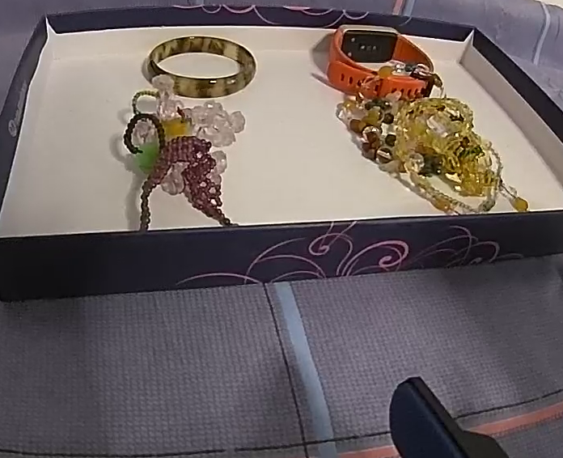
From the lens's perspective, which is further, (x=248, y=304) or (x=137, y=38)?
(x=137, y=38)

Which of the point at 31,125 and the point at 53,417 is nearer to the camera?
the point at 53,417

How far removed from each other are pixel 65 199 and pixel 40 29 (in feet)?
0.406

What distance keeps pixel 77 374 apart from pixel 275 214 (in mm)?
101

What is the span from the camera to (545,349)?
179mm

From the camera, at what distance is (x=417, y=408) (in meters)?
0.093

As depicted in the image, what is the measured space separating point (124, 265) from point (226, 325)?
0.040 metres

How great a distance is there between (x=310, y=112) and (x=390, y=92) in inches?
1.96

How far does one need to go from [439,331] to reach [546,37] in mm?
398

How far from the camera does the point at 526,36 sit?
1.378 ft

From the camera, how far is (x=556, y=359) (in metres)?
0.176

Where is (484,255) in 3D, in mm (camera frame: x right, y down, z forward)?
(87, 10, 200)

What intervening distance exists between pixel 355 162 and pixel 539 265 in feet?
0.335

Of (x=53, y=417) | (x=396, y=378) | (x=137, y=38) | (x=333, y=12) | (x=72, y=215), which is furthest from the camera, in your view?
(x=333, y=12)

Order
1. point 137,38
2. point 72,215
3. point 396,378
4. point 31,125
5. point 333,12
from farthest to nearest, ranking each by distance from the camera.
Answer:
point 333,12 > point 137,38 > point 31,125 > point 72,215 > point 396,378

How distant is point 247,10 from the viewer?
28.7 centimetres

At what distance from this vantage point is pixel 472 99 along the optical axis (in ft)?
1.013

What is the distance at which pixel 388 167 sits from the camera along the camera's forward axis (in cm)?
23.4

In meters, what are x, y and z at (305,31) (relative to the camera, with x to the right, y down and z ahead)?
(0.019, -0.126, 0.303)

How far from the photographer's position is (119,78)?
0.844ft

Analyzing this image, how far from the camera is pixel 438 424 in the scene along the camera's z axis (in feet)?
0.282

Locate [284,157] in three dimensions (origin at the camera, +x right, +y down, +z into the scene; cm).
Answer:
(0.2, -3.3, 23.0)

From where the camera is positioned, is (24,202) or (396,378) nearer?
(396,378)
